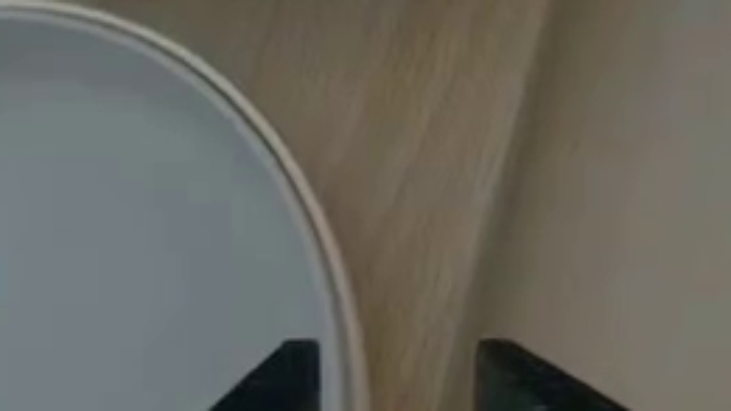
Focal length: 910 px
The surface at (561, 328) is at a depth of 0.204 meters.
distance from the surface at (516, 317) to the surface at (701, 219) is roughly 0.046 meters
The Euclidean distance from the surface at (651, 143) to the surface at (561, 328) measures 0.049 meters.
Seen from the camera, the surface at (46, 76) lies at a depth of 0.212 meters.
